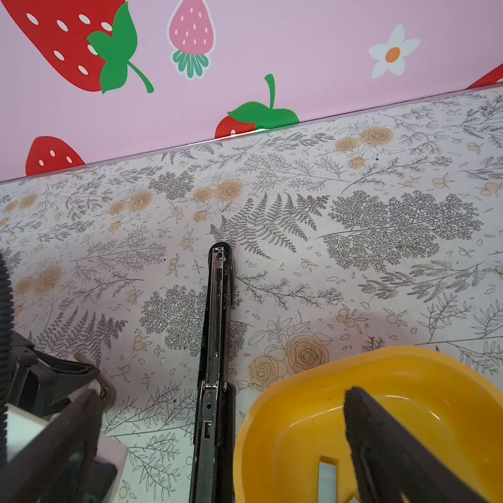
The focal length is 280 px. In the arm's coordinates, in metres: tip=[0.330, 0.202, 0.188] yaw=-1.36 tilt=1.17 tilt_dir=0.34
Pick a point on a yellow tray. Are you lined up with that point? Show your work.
Yellow tray: at (261, 435)
Going straight down, the gripper lands at: (281, 453)
Gap right in the picture: about -0.009 m
Gap up in the picture: about 0.007 m
Picture right, in the arm's axes = (cos(yaw), sin(yaw)) = (cos(-1.36), sin(-1.36)) = (0.209, -0.978)
Picture up, in the arm's axes = (-sin(yaw), cos(yaw)) = (0.978, 0.209)
Move = gap right * picture right + gap up * picture up = -0.009 * (0.209, -0.978) + 0.007 * (0.978, 0.209) = (0.005, 0.010) m
Target = tip + move = (0.330, 0.202) + (0.005, 0.010) = (0.335, 0.212) m
Distance to move = sqrt(0.005^2 + 0.010^2) = 0.011 m
Lined up (within 0.02 m)? 0.011 < 0.02, so yes
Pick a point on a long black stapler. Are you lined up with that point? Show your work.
Long black stapler: at (217, 313)
Going straight down, the gripper lands at: (281, 453)
Gap right in the picture: about -0.045 m
Gap up in the picture: about 0.106 m
Picture right, in the arm's axes = (cos(yaw), sin(yaw)) = (cos(-1.36), sin(-1.36)) = (0.209, -0.978)
Picture up, in the arm's axes = (-sin(yaw), cos(yaw)) = (0.978, 0.209)
Move = gap right * picture right + gap up * picture up = -0.045 * (0.209, -0.978) + 0.106 * (0.978, 0.209) = (0.094, 0.066) m
Target = tip + move = (0.330, 0.202) + (0.094, 0.066) = (0.424, 0.268) m
Distance to move = sqrt(0.094^2 + 0.066^2) = 0.115 m
Lined up (within 0.02 m)? 0.115 >= 0.02, so no
